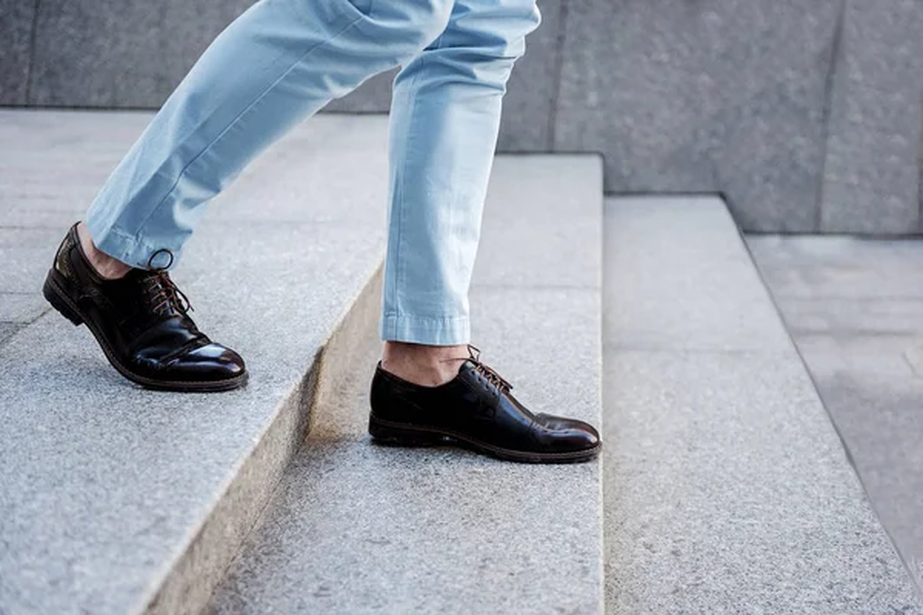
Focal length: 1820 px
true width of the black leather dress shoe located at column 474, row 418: 0.1 m.
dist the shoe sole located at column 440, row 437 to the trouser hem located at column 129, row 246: 0.5 m.
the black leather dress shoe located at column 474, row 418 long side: 0.3 m.
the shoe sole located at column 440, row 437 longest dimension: 0.3 m.
